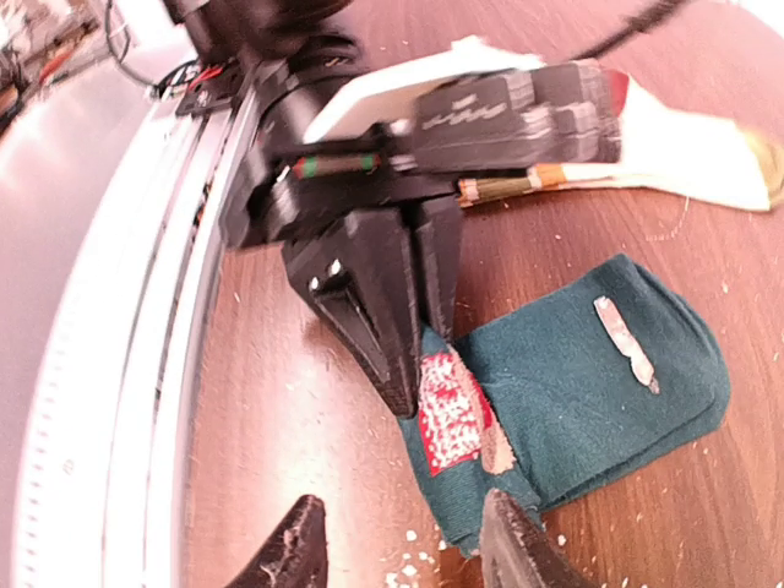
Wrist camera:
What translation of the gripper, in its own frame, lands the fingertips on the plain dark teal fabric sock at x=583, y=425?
7cm to the right, 2cm down, 5cm forward
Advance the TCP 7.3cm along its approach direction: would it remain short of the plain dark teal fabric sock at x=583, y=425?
no
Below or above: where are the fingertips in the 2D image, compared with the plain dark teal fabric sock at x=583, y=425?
below
